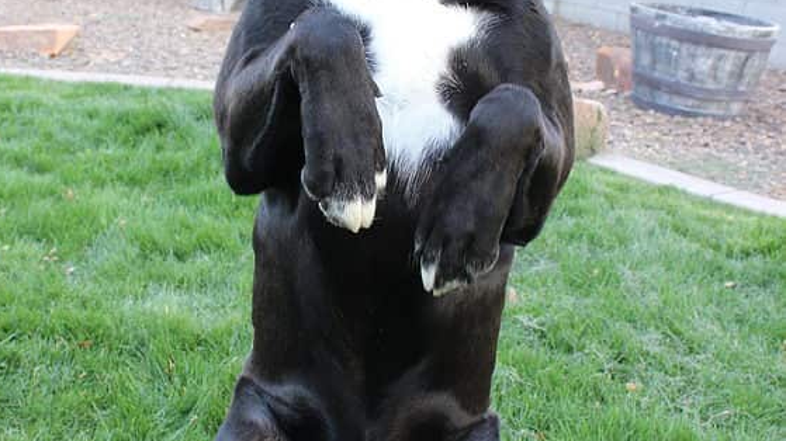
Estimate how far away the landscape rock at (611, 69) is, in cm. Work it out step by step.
Endpoints: (615, 45), (615, 92)
True size ≈ 32.8 cm
Size in pixels = 92 - 45 = 47 px
Focal length ≈ 1110 px
Depth = focal length · true size / size in pixels = 1110 · 32.8 / 47 = 774.6 cm
